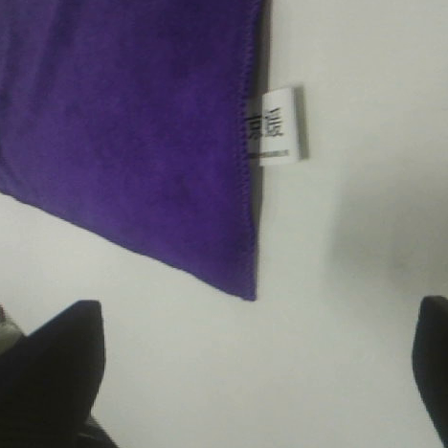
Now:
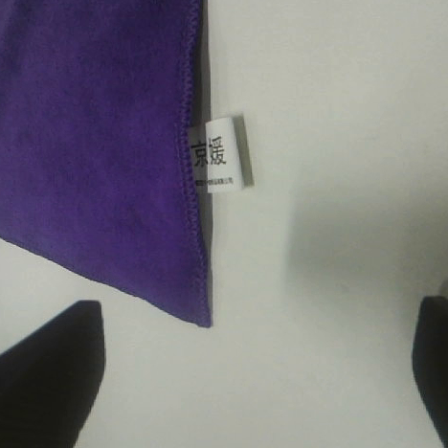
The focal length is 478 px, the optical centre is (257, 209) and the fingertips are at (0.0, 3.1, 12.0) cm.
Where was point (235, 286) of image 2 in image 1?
[282, 261]
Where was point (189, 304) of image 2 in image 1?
[234, 278]
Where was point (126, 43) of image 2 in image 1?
[185, 12]
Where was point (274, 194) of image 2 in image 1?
[329, 168]
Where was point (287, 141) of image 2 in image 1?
[348, 113]
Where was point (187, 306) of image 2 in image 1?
[232, 280]
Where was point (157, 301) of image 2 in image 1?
[202, 274]
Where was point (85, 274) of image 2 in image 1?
[129, 246]
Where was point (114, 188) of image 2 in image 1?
[163, 161]
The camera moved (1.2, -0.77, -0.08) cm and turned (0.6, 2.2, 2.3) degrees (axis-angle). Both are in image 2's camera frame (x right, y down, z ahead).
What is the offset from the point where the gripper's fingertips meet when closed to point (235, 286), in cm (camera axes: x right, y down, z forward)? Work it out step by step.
Match in image 1: (282, 261)
Lens distortion: small
Without the rotation = (282, 261) rotated by (-0.6, -2.2, -2.3) degrees = (266, 265)
Parallax in x = 266 - 235 = 31 px
Pixels from centre = 266 - 257 = 9 px
Depth = (focal length × move right - pixels from centre × move ahead) / parallax = (478 × 1.2 - 9 × (-0.08)) / 31 = (573.6 - (-0.72)) / 31 = 574.32 / 31 = 18.5 cm
Right of the camera = (x - centre x) × depth / focal length = (235 - 257) × 18.5 / 478 = -0.9 cm
Down from the camera = (y - centre y) × depth / focal length = (286 - 209) × 18.5 / 478 = 3.0 cm
From the fingertips = (right, down, depth) - fingertips = (-0.9, 3.0, 18.5) - (0.0, 3.1, 12.0) = (-0.9, -0.1, 6.5) cm
Between the fingers? no
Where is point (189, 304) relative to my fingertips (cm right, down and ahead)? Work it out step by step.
Match in image 1: (234, 278)
Lens distortion: small
Without the rotation = (234, 278) rotated by (-0.6, -2.2, -2.3) degrees = (218, 285)
Parallax in x = 218 - 189 = 29 px
Pixels from centre = 218 - 257 = -39 px
Depth = (focal length × move right - pixels from centre × move ahead) / parallax = (478 × 1.2 - (-39) × (-0.08)) / 29 = (573.6 - 3.12) / 29 = 570.48 / 29 = 19.7 cm
Right of the camera = (x - centre x) × depth / focal length = (189 - 257) × 19.7 / 478 = -2.8 cm
Down from the camera = (y - centre y) × depth / focal length = (304 - 209) × 19.7 / 478 = 3.9 cm
From the fingertips = (right, down, depth) - fingertips = (-2.8, 3.9, 19.7) - (0.0, 3.1, 12.0) = (-2.8, 0.8, 7.7) cm
Between the fingers? no
